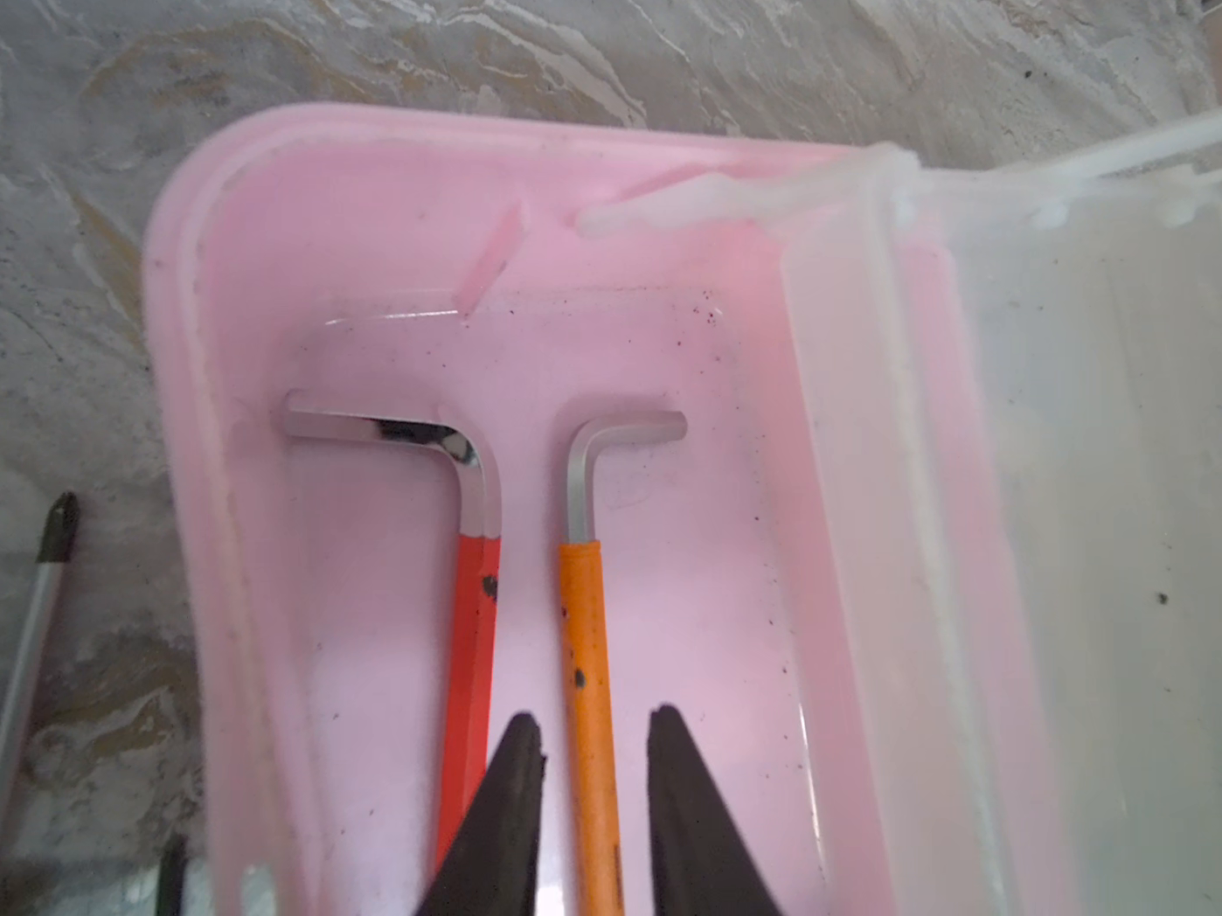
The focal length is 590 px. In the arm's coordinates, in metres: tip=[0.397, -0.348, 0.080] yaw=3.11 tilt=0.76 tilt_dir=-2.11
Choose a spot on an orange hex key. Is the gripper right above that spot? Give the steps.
Orange hex key: pixel (585, 639)
Spot straight below the gripper: (494, 675)
Offset right in the image ≈ 0.023 m
Offset up in the image ≈ 0.006 m
Image right, in the arm's axes = (cos(yaw), sin(yaw)) = (cos(3.11), sin(3.11)) = (-1.000, 0.032)
Image up, in the arm's axes = (-sin(yaw), cos(yaw)) = (-0.032, -1.000)
Move = offset right × image right + offset up × image up = 0.023 × (-1.000, 0.032) + 0.006 × (-0.032, -1.000) = (-0.023, -0.005) m
New position = tip + move = (0.397, -0.348) + (-0.023, -0.005) = (0.374, -0.353) m
Length of the move = √((-0.023)² + (-0.005)²) = 0.024 m
Lined up (within 0.02 m)? 0.024 ≥ 0.02, so no
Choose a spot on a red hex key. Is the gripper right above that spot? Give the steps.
Red hex key: pixel (475, 593)
Spot straight below the gripper: (494, 675)
Offset right in the image ≈ -0.006 m
Offset up in the image ≈ 0.018 m
Image right, in the arm's axes = (cos(yaw), sin(yaw)) = (cos(3.11), sin(3.11)) = (-1.000, 0.032)
Image up, in the arm's axes = (-sin(yaw), cos(yaw)) = (-0.032, -1.000)
Move = offset right × image right + offset up × image up = -0.006 × (-1.000, 0.032) + 0.018 × (-0.032, -1.000) = (0.005, -0.018) m
New position = tip + move = (0.397, -0.348) + (0.005, -0.018) = (0.402, -0.366) m
Length of the move = √(0.005² + (-0.018)²) = 0.019 m
Lined up (within 0.02 m)? 0.019 < 0.02, so yes
